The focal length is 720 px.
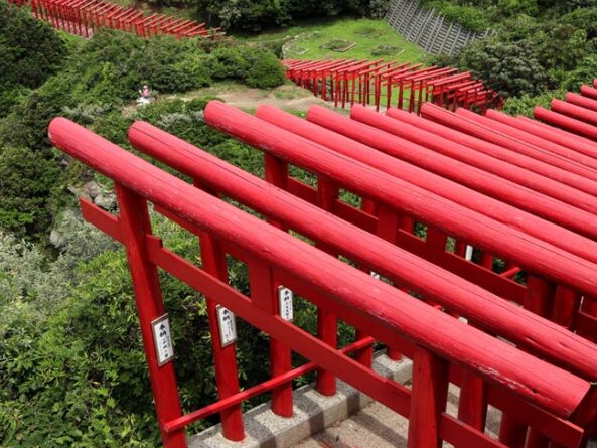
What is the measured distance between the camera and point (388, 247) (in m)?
3.11

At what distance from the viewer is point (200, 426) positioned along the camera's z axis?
5.67 m

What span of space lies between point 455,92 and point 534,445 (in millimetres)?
15554

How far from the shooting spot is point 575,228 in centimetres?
379

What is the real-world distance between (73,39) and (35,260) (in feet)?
61.8

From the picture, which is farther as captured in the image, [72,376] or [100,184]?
[100,184]

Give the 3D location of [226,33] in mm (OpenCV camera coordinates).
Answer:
(-2905, -7740, 29676)

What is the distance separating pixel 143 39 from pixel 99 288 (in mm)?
16327

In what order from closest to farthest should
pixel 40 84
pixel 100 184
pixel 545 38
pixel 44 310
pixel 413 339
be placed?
pixel 413 339
pixel 44 310
pixel 100 184
pixel 545 38
pixel 40 84

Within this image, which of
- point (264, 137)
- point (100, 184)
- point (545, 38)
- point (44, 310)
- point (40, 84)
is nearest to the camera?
point (264, 137)

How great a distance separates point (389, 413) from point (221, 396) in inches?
58.6

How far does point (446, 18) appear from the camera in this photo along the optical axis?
26.0m

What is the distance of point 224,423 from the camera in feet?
16.8

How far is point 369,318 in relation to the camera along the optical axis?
9.53 feet

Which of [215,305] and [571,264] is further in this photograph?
[215,305]

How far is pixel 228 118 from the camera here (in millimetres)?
4638

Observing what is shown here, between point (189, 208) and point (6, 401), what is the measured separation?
277cm

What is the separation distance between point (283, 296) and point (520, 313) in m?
2.06

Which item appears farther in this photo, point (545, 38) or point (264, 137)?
point (545, 38)

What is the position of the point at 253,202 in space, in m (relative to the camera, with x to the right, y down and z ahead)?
(-0.23, -0.11, 3.70)

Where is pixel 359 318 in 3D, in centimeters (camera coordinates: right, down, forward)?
(26, 40, 306)

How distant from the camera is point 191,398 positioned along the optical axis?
18.9ft

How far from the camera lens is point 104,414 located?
544 centimetres
